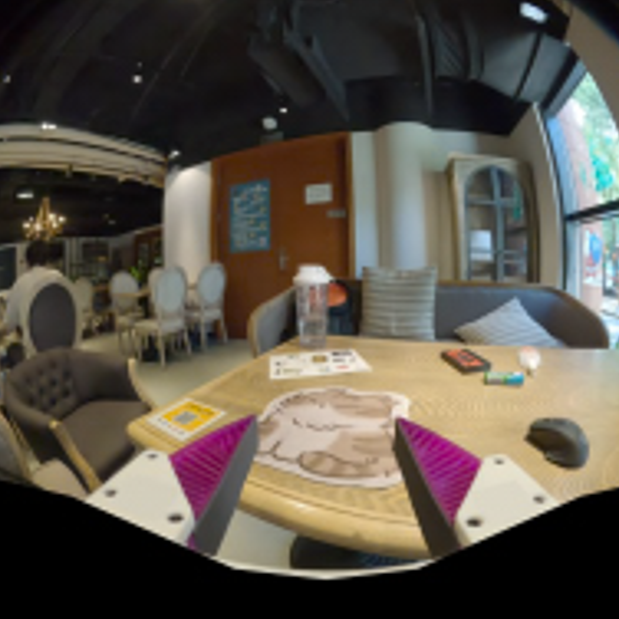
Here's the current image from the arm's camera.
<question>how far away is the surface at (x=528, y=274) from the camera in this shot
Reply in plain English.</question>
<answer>Its depth is about 7 feet.</answer>
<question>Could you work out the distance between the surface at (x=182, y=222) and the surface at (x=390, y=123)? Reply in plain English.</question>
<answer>Somewhere around 10 feet.</answer>
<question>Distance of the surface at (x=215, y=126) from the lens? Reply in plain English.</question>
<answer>It's roughly 10 feet from the lens.</answer>
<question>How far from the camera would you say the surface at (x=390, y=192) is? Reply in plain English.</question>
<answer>Looks like 9 feet.</answer>
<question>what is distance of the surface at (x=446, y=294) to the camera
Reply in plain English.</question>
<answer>I'd estimate 5 feet.</answer>
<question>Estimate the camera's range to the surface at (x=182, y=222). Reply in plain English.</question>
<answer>The camera is 12 feet from the surface at (x=182, y=222).</answer>
